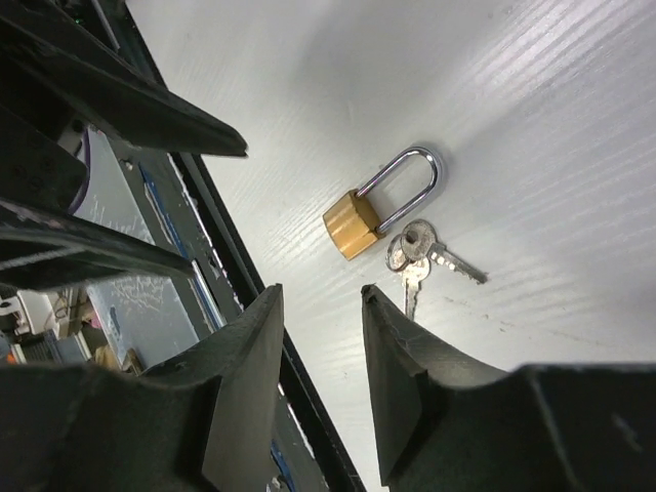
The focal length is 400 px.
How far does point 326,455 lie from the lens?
32.8 centimetres

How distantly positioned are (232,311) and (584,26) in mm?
311

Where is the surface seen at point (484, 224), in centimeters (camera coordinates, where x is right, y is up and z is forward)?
(6.6, 0.9, 16.8)

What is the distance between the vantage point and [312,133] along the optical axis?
0.225 meters

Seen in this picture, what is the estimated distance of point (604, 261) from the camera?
140 mm

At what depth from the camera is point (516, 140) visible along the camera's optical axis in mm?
150

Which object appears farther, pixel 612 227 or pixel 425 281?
pixel 425 281

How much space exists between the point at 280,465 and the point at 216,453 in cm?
35.0

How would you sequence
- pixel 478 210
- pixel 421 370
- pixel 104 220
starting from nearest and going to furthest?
pixel 421 370, pixel 478 210, pixel 104 220

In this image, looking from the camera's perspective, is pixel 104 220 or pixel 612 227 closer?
pixel 612 227

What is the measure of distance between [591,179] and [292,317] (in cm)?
20.9

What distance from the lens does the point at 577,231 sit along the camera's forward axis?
14.3 centimetres

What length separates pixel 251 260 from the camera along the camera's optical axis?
1.054 ft

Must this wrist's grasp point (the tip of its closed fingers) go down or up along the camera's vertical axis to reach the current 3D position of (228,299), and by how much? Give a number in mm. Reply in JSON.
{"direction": "down", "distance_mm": 30}

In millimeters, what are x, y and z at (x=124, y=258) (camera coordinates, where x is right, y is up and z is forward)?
(-67, -4, 132)

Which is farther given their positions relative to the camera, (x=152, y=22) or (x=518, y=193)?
(x=152, y=22)

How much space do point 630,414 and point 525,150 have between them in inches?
5.32

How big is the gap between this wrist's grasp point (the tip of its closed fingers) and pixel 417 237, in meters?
0.065

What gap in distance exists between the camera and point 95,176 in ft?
1.735

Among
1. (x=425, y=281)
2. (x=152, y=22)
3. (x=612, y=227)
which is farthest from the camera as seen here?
(x=152, y=22)

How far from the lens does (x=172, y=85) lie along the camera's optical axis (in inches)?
12.77

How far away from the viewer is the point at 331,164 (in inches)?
8.70

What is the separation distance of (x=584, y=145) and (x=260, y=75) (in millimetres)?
181

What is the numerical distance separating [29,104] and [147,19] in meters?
0.213

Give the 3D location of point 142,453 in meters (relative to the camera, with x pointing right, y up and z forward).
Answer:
(-0.019, -0.021, 0.041)

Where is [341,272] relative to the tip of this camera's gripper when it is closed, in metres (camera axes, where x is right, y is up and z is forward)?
(0.010, 0.002, 0.091)

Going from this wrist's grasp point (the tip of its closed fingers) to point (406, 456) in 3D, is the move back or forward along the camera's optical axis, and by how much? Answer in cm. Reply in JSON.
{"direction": "back", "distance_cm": 7.9}
